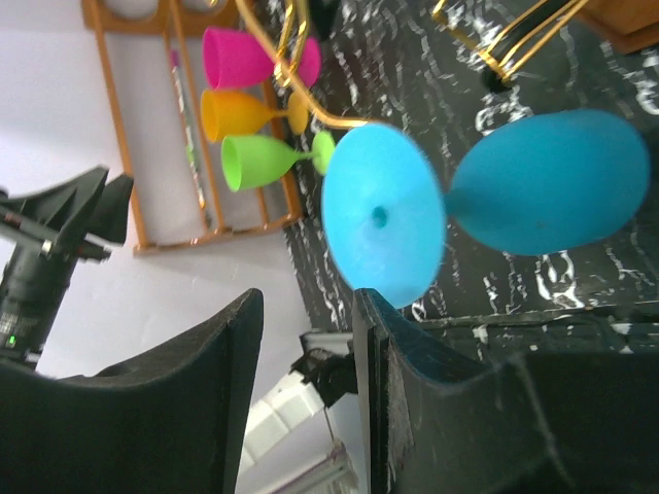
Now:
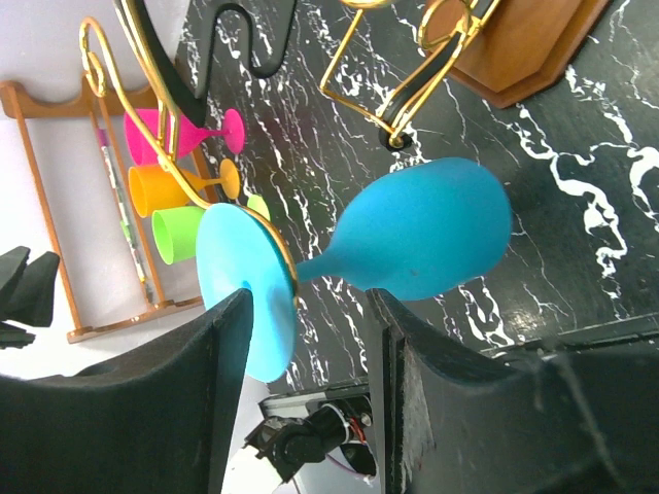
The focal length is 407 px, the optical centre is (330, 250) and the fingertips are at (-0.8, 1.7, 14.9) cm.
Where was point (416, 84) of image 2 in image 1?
[537, 18]
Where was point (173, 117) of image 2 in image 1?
[303, 25]
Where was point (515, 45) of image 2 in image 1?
out of view
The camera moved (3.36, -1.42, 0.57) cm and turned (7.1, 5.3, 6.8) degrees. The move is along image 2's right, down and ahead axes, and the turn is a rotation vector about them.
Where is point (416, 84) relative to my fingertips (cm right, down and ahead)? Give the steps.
Match in image 1: (537, 18)
Lens distortion: small
Without the rotation = (537, 18) rotated by (-7.1, -5.3, -6.8) degrees = (458, 70)
Disparity in x = 458 - 416 = 42 px
Pixels from centre = 458 - 330 = 128 px
Depth = (focal length * move right - pixels from centre * move ahead) / disparity = (407 * 3.36 - 128 * 0.57) / 42 = (1367.52 - 72.96) / 42 = 1294.56 / 42 = 30.8 cm
Right of the camera ~ 6.6 cm
Down from the camera ~ -12.7 cm
Offset = (right, down, depth) - fingertips = (6.6, -12.7, 30.8) - (-0.8, 1.7, 14.9) = (7.4, -14.4, 15.9) cm
If I closed now, would that point be between the fingertips? no
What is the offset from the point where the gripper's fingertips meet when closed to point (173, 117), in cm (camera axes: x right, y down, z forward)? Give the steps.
Match in image 1: (303, 25)
Lens distortion: small
Without the rotation = (303, 25) rotated by (-7.1, -5.3, -6.8) degrees = (245, 91)
Disparity in x = 245 - 173 = 72 px
Pixels from centre = 245 - 330 = -85 px
Depth = (focal length * move right - pixels from centre * move ahead) / disparity = (407 * 3.36 - (-85) * 0.57) / 72 = (1367.52 - (-48.45)) / 72 = 1415.97 / 72 = 19.7 cm
Right of the camera = (x - centre x) * depth / focal length = (173 - 330) * 19.7 / 407 = -7.6 cm
Down from the camera = (y - centre y) * depth / focal length = (117 - 250) * 19.7 / 407 = -6.4 cm
Offset = (right, down, depth) - fingertips = (-7.6, -6.4, 19.7) - (-0.8, 1.7, 14.9) = (-6.8, -8.1, 4.8) cm
If I closed now, would that point be between the fingertips? no
